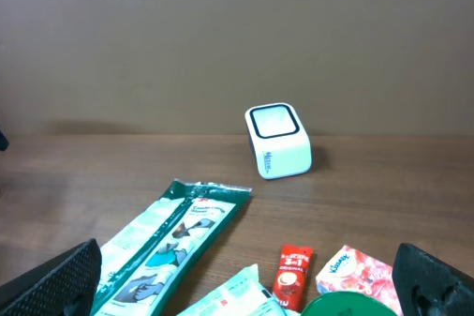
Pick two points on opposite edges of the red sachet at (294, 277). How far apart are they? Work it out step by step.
Actual size ≈ 2.8 cm
Edge pixels: (277, 273), (305, 280)
Size in the image = √((305 − 277)² + (280 − 273)²) = 29 px
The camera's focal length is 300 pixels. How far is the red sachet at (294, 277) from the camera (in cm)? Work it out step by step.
Depth = focal length × actual size / size in the image = 300 × 2.8 / 29 = 29.0 cm
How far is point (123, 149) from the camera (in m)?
0.680
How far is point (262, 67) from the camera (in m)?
0.595
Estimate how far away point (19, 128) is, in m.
0.882
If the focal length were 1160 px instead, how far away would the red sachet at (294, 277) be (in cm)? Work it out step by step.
Depth = focal length × actual size / size in the image = 1160 × 2.8 / 29 = 112.0 cm
